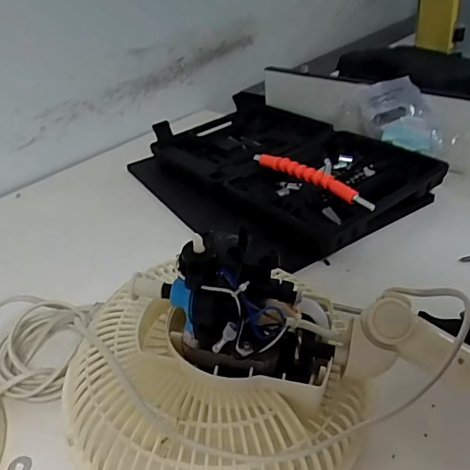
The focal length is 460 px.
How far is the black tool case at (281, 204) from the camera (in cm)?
60.0
